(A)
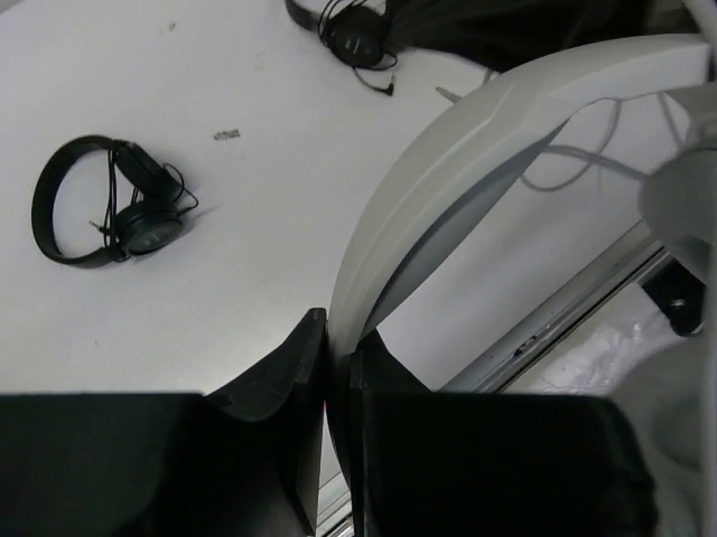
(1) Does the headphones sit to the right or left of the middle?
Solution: left
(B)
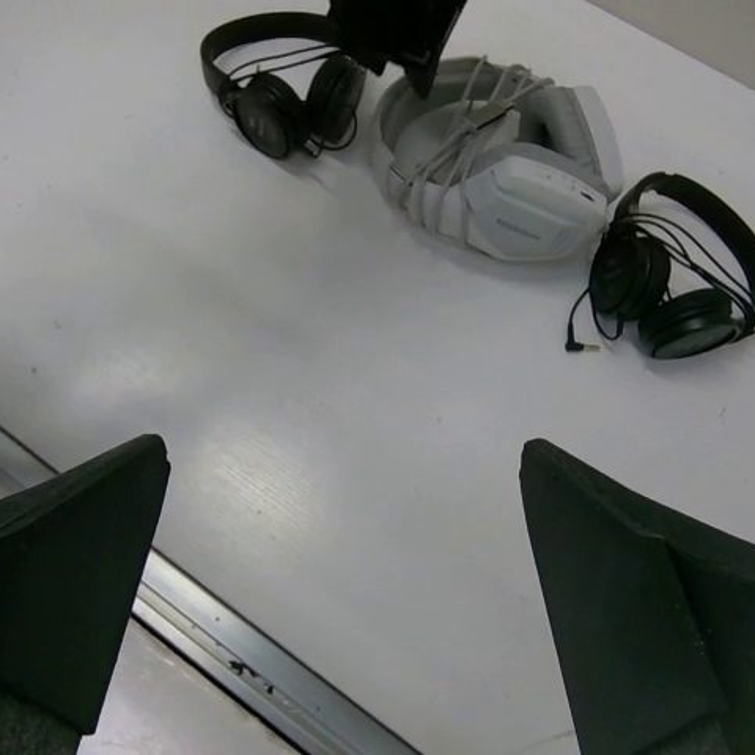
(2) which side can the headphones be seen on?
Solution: right
